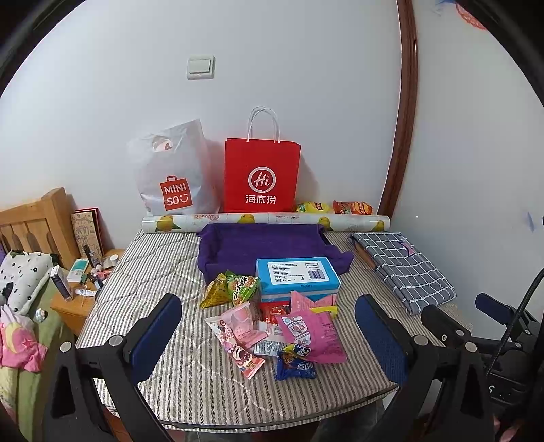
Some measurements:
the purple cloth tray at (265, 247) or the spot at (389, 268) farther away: The purple cloth tray at (265, 247)
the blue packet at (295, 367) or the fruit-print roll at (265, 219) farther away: The fruit-print roll
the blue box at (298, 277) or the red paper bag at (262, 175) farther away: The red paper bag
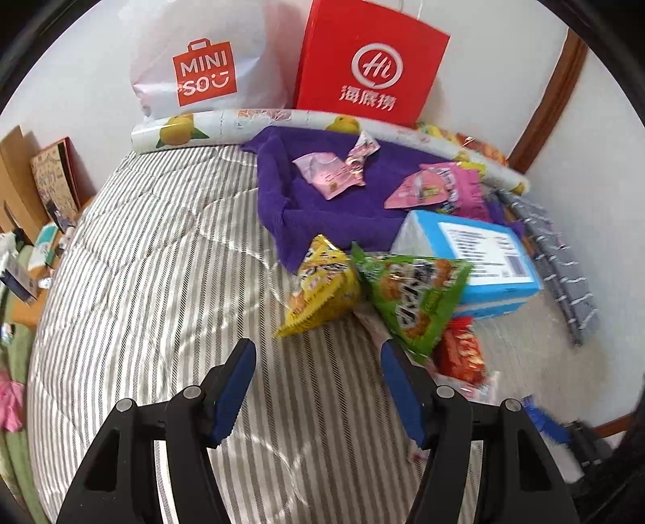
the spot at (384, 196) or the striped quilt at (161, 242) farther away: The spot at (384, 196)
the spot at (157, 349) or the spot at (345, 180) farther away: The spot at (345, 180)
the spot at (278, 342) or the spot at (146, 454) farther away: The spot at (278, 342)
